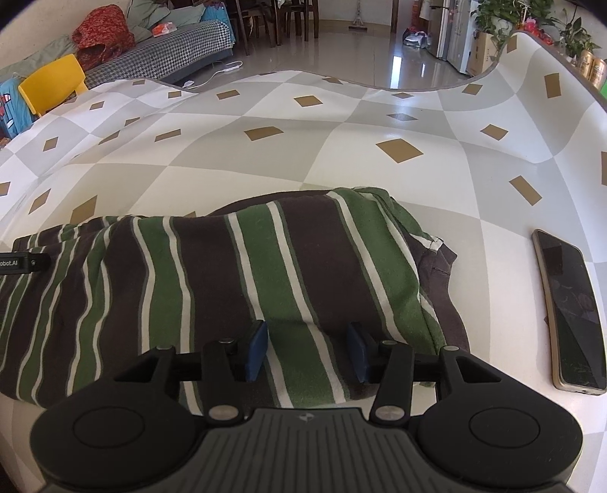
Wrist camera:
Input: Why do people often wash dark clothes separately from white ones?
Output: Dye from dark clothes can run and stain the white ones.
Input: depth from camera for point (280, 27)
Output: It's 197.6 cm away.
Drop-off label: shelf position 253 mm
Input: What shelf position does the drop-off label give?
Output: The label gives a shelf position of 253 mm.
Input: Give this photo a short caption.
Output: A gripper reaches toward striped fabric on a checked tabletop.
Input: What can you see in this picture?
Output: A striped green, dark and white garment lies folded on a checked surface with a phone to its right, my black gripper in front, and a room with a sofa, a yellow chair and plants behind.
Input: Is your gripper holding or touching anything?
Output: Possibly touching the striped fabric
